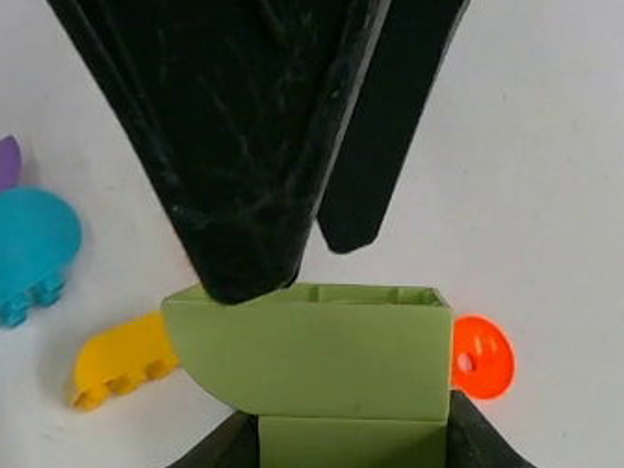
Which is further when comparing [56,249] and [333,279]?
[333,279]

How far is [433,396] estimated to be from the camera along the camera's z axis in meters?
0.12

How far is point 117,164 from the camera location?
1.202 feet

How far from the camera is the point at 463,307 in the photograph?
0.42m

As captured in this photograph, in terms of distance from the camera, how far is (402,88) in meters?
0.19

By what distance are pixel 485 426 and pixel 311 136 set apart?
55mm

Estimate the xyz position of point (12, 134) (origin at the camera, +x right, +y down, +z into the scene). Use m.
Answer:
(-0.134, -0.044, 0.351)

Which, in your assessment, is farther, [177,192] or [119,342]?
[119,342]

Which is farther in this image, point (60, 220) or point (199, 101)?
point (60, 220)

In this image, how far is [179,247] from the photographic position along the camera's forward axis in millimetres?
361

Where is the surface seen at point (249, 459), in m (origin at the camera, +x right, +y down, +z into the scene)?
(-0.010, 0.036, 0.116)

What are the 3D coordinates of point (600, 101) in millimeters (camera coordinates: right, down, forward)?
(222, -102, 559)

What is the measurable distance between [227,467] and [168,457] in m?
0.23

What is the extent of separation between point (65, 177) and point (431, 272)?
19.9 centimetres

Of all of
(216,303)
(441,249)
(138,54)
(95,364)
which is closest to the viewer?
(138,54)

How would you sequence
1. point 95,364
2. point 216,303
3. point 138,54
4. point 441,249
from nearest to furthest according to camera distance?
point 138,54 → point 216,303 → point 95,364 → point 441,249

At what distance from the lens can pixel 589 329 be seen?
17.96 inches

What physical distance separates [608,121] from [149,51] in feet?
1.70

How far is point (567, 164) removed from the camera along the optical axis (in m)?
0.51

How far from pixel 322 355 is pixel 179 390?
22.6 centimetres

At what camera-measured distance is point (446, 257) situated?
429 millimetres

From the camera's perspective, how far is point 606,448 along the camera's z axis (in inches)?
16.59

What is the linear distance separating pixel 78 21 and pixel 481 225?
0.38 m
